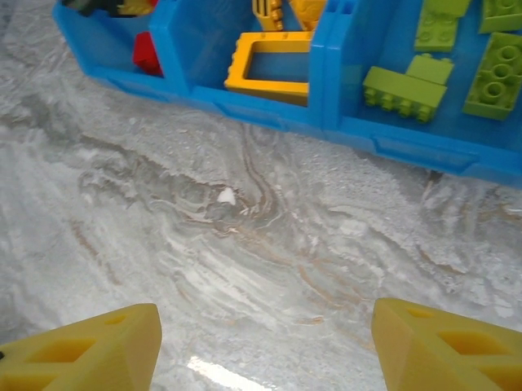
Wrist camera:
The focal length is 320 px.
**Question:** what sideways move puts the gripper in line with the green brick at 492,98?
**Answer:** right 181 mm

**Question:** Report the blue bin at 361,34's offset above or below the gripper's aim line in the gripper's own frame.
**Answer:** up 80 mm

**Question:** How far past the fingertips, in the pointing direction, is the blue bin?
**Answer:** 199 mm

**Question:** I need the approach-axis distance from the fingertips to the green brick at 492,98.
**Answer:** 188 mm

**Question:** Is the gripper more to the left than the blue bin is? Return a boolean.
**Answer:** true

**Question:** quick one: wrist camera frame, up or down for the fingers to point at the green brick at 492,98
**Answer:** up

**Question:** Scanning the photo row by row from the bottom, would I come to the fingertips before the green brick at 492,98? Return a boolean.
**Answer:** true

